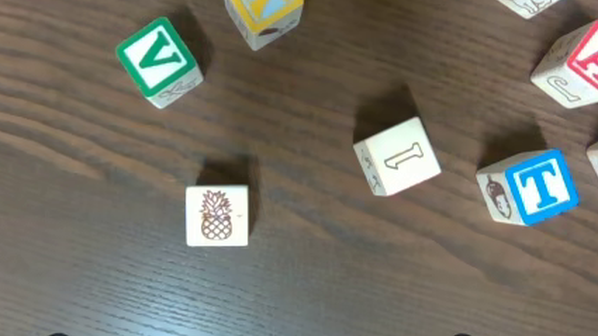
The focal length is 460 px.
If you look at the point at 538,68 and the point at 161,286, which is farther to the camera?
the point at 538,68

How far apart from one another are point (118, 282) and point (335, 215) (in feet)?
0.414

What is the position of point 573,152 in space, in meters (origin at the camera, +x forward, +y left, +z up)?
(0.269, -0.151, 0.008)

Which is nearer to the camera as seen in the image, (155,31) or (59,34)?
(155,31)

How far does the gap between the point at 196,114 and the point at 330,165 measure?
79mm

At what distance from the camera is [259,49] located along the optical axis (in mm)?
255

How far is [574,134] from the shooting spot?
270 millimetres

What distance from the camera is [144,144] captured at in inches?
9.71

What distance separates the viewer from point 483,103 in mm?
266

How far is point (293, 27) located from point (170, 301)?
0.541 feet

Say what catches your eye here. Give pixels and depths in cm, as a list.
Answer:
- pineapple block (220, 215): 21.9 cm

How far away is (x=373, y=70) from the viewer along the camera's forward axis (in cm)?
26.0

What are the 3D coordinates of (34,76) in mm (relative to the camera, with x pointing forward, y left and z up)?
(243, 146, 51)

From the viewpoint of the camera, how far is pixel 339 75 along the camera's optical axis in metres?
0.259

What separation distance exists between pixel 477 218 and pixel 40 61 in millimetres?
258

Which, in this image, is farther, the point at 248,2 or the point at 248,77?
the point at 248,77

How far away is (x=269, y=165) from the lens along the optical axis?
253 mm

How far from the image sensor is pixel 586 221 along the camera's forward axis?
0.269 m
